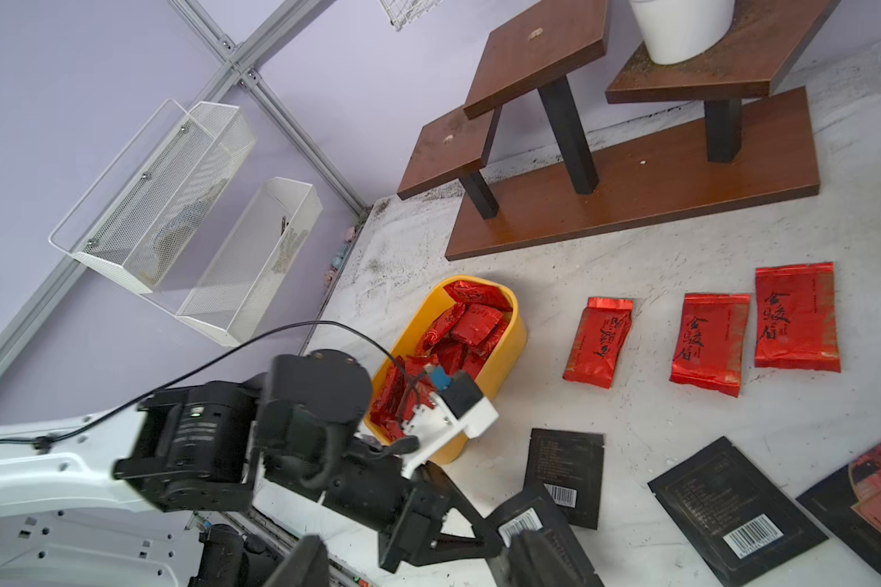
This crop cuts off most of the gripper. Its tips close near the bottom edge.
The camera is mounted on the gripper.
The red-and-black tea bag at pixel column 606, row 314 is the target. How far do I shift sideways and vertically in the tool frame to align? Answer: right 8.8 inches; down 3.8 inches
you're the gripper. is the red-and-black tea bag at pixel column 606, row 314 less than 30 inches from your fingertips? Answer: yes
